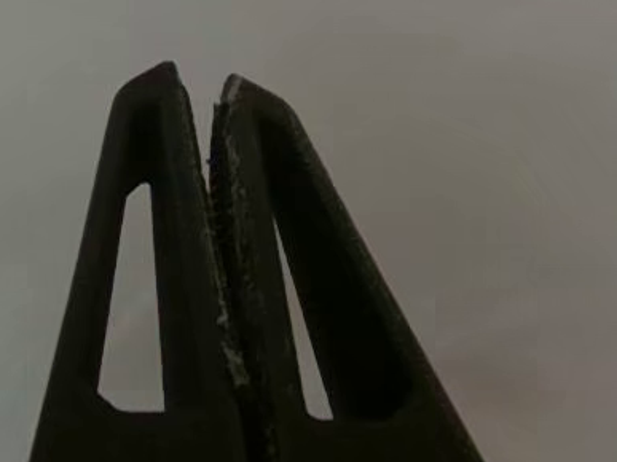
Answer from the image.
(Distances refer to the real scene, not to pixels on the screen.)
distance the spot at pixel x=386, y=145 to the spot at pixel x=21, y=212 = 5.9 cm.
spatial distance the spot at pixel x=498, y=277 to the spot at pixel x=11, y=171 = 7.7 cm.
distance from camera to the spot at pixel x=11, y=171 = 16.3 cm.
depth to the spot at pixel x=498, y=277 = 16.0 cm.
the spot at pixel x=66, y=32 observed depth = 16.6 cm.
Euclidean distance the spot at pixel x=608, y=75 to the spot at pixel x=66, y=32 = 8.5 cm.
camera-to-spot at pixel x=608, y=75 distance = 16.6 cm.
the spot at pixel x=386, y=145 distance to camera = 16.4 cm.
